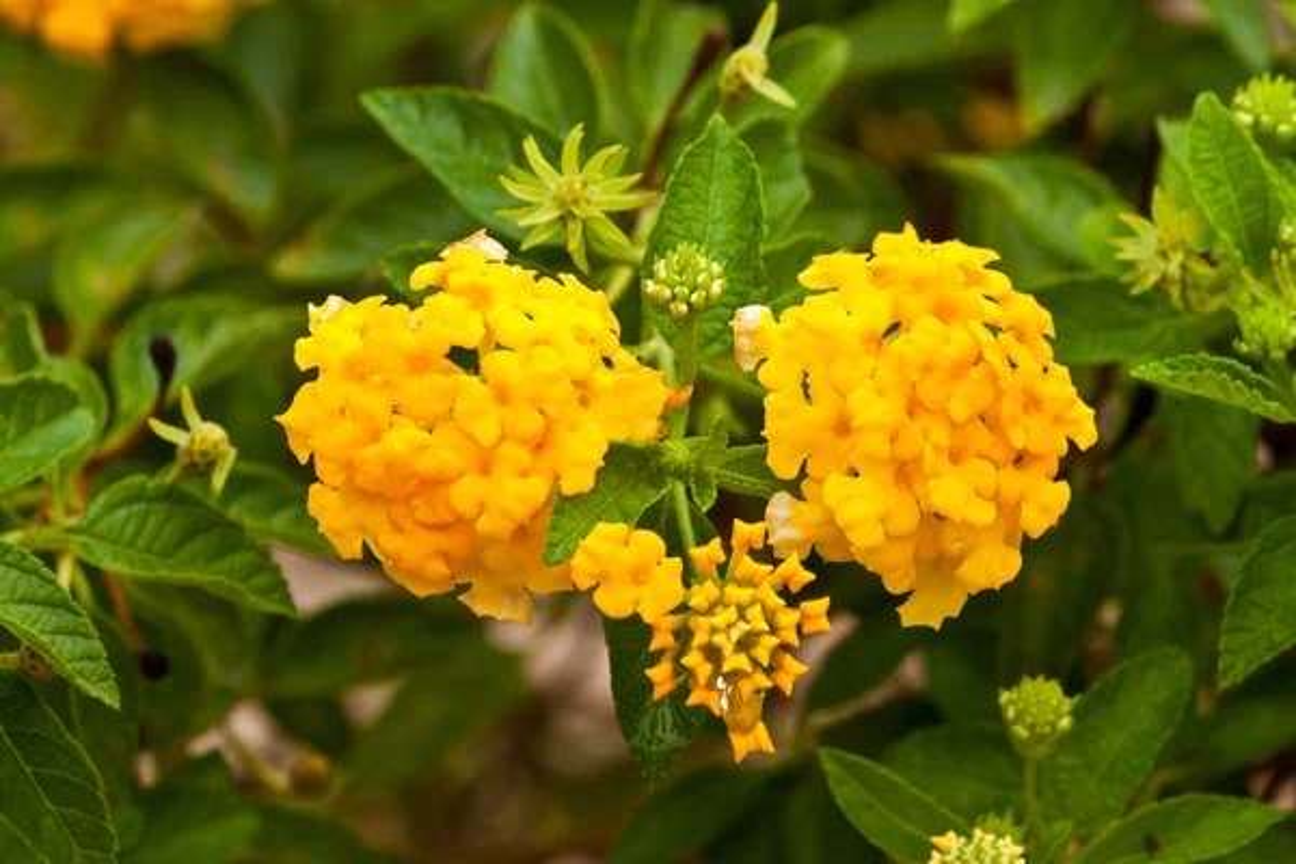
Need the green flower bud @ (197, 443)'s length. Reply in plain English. My estimate is 0.5 inches.
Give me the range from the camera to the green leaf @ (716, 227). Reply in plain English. The depth is 12.5 inches.
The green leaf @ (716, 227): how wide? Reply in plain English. Best guess: 0.5 inches.
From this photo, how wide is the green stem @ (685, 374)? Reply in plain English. About 0.1 inches, judging by the image.
